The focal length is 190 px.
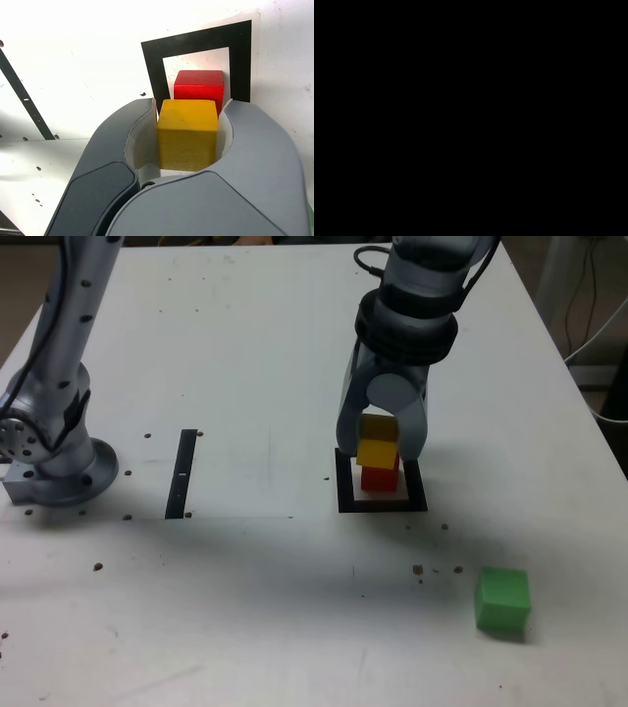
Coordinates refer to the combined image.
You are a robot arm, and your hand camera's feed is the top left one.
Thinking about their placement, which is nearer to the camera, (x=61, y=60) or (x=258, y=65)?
(x=258, y=65)

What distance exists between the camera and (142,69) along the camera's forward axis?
0.199 metres

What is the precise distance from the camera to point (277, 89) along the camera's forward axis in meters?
0.179

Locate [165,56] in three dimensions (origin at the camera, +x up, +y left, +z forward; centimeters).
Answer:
(6.0, -1.0, 18.6)

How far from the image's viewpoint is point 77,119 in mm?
256

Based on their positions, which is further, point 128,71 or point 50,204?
point 50,204

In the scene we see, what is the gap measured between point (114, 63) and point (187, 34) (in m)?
0.081

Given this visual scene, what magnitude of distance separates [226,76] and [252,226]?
6.18 inches

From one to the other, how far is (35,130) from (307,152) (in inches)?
14.07

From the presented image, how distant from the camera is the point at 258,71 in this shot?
0.573ft

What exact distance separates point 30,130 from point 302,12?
350 mm

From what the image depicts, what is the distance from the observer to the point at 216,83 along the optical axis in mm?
145

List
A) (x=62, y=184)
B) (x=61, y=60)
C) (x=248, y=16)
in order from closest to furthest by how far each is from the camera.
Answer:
(x=248, y=16) < (x=61, y=60) < (x=62, y=184)

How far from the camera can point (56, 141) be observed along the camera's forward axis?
0.290m

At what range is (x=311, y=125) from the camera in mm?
190

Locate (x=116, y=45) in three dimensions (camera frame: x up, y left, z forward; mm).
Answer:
(73, 39, 191)

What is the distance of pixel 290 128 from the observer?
0.196 metres

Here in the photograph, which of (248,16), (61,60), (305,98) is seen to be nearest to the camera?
(248,16)

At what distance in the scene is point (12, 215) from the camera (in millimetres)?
478

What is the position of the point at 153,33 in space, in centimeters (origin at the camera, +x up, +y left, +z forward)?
(7.9, 0.2, 17.8)

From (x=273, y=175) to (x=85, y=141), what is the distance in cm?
25.6

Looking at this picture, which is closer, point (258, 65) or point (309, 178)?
point (258, 65)

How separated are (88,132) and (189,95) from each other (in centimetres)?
17.1
